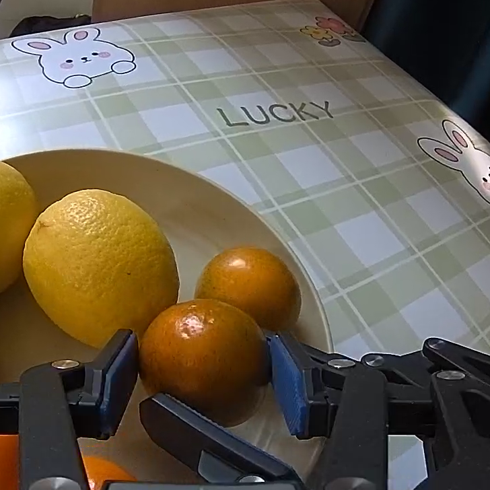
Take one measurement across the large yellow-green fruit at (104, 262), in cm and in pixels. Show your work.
Physical size ~ 5.2 cm
Edges: (42, 308), (156, 224)
Size in pixels = sqrt((156 - 42)**2 + (308 - 224)**2) = 142 px
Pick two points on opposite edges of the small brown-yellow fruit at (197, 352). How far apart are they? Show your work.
Physical size ~ 3.9 cm
Edges: (147, 330), (265, 382)
Size in pixels = sqrt((265 - 147)**2 + (382 - 330)**2) = 129 px
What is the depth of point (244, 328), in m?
0.147
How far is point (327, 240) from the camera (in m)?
0.270
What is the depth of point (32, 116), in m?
0.292
